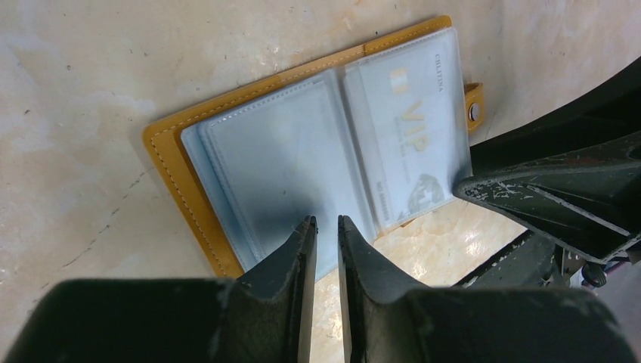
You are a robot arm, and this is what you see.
The estimated depth of the spot at pixel (582, 181) from the camera is 6.0 in.
Judging by eye, the spot at pixel (453, 242) is 9.2 in from the camera.
For the spot at pixel (63, 141) versus the spot at pixel (606, 231), closer to the camera is the spot at pixel (63, 141).
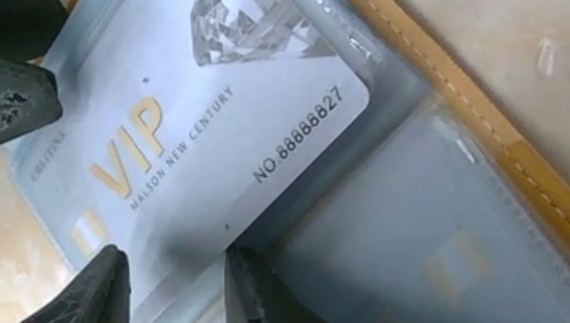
The estimated depth of the spot at pixel (357, 173) from the camera is 5.3 in.
Judging by eye, the spot at pixel (293, 141) is 5.2 in from the camera.
For the spot at pixel (356, 184) versus the spot at pixel (57, 10), closer to the camera is the spot at pixel (356, 184).
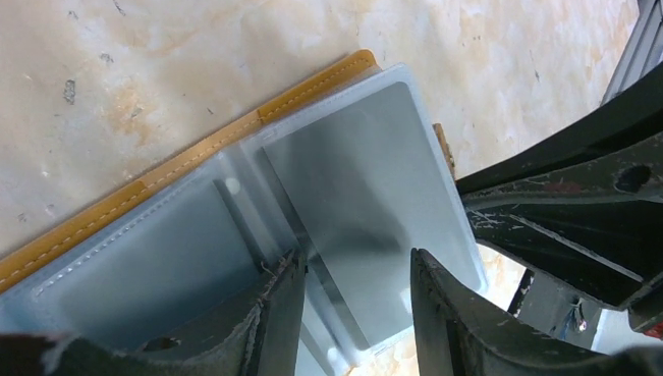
The estimated depth of the spot at pixel (186, 93) from the camera is 5.3 in.
Judging by eye, the spot at pixel (538, 165) is 5.7 in from the camera.
For the spot at pixel (654, 122) versus the spot at pixel (563, 310), closer to the camera is the spot at pixel (654, 122).
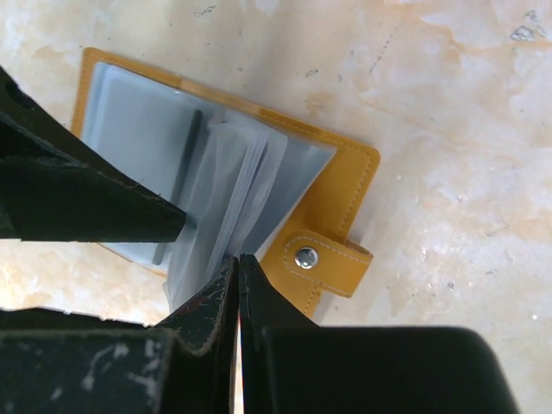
The estimated depth of the spot at pixel (98, 140) from the camera is 7.8 in.
Judging by eye, the spot at pixel (464, 113) is 6.6 in from the camera.
For the spot at pixel (136, 303) versus the spot at pixel (324, 39), closer to the camera is the spot at pixel (324, 39).
